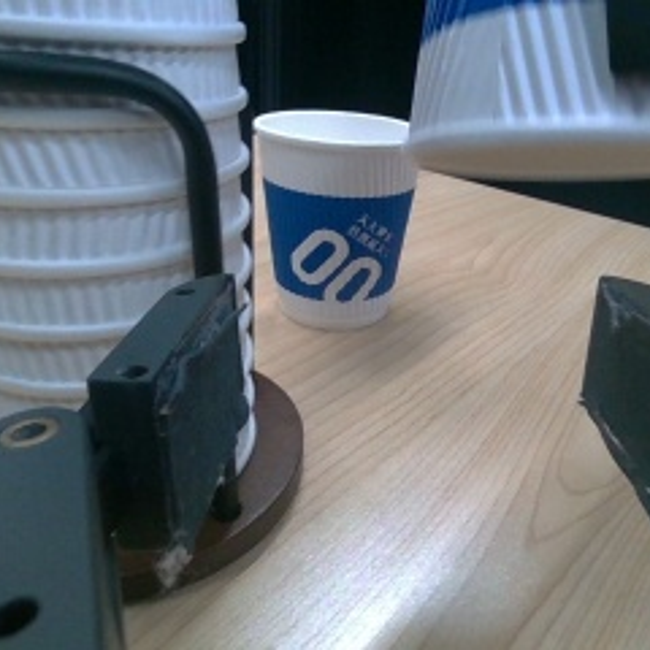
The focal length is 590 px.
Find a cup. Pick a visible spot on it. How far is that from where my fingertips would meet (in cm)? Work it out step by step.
Where the fingertips would meet: pixel (405, 299), depth ~ 10.8 cm
Cup: pixel (337, 166), depth ~ 23.9 cm
Ahead = object depth - fingertip depth = 23.9 - 10.8 = 13.1 cm
Right of the fingertips ~ -2.2 cm
Down from the fingertips ~ -6.0 cm
Total distance = sqrt(ahead**2 + right**2 + down**2) = sqrt(13.1**2 + (-2.2)**2 + (-6.0)**2) = 14.6 cm
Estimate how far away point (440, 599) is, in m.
0.16
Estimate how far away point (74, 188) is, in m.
0.11
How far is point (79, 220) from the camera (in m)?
0.12
